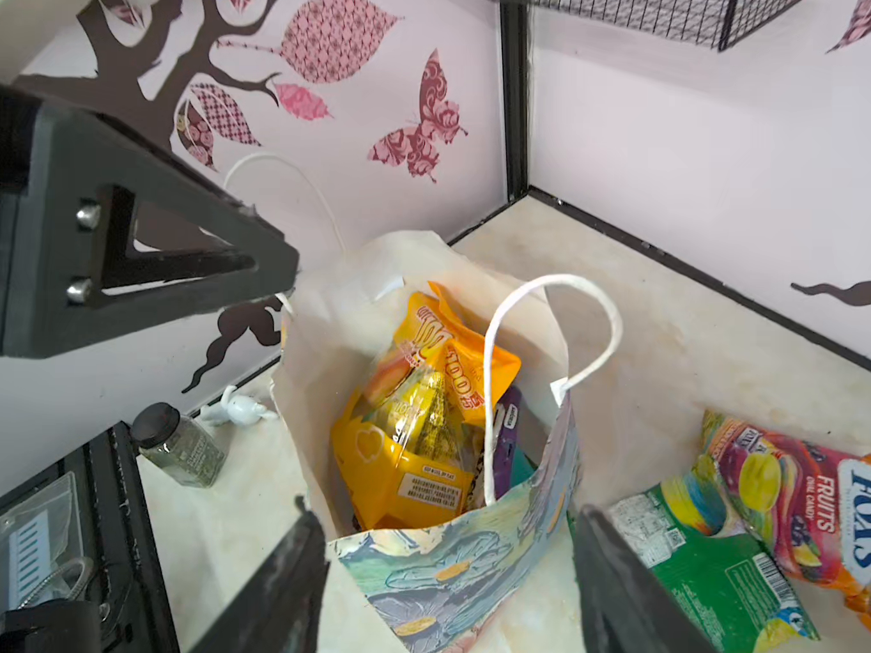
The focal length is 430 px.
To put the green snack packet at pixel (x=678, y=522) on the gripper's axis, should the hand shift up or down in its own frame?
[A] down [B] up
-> A
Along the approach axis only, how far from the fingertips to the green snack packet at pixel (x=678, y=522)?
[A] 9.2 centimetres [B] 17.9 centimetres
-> B
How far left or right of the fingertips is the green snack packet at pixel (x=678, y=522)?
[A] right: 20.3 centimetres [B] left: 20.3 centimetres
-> A
